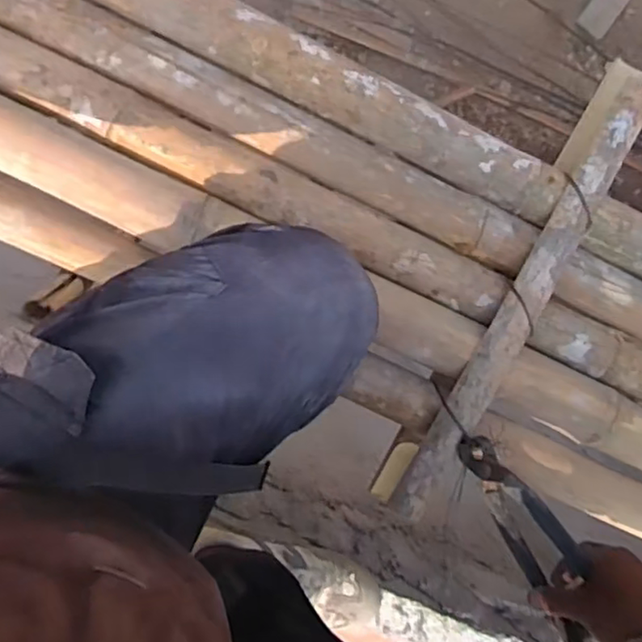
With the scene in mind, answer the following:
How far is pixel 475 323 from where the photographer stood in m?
0.623

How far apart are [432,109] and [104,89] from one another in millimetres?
308

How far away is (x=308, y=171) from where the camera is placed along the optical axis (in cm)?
60.5

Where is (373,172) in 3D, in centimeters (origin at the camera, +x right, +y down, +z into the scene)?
(5.1, -14.4, 61.4)

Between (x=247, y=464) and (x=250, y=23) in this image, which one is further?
(x=250, y=23)

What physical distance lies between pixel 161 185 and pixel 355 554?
21.80 inches

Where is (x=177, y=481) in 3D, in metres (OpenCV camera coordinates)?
(-0.101, 0.113, 0.441)

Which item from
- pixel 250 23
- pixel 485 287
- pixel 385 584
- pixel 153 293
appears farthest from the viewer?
pixel 385 584

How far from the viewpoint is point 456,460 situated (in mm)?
619

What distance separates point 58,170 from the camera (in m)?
0.571

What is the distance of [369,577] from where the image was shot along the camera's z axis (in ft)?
2.619

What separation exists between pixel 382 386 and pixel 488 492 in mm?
144

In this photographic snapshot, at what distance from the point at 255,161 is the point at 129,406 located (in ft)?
0.909

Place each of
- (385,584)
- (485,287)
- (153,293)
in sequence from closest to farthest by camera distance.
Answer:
(153,293) < (485,287) < (385,584)

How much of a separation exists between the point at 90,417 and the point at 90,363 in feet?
0.120

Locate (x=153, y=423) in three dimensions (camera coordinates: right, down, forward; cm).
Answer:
(-11.4, 7.0, 42.7)

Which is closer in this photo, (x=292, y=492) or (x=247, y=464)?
(x=247, y=464)

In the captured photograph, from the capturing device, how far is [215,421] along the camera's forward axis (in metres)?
0.448

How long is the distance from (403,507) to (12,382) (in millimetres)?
379

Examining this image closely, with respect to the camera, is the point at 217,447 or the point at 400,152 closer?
the point at 217,447

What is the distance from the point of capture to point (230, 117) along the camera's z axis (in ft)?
1.949

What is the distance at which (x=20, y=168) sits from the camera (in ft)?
1.860

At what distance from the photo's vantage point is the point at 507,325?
613 millimetres
